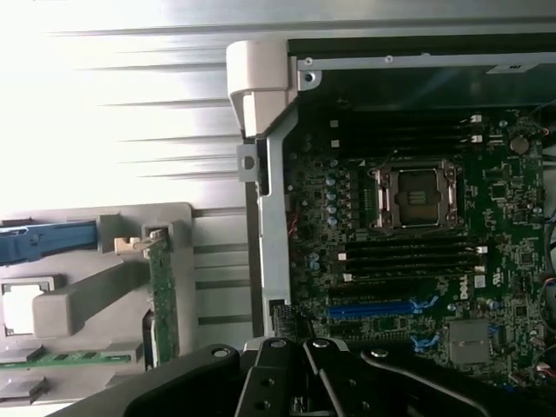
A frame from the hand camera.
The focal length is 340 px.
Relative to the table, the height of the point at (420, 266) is 1.8 cm.
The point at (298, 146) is 1.8 cm above the table.
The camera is 37.6 cm above the table.
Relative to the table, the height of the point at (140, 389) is 29.6 cm.
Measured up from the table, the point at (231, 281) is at 0.0 cm.
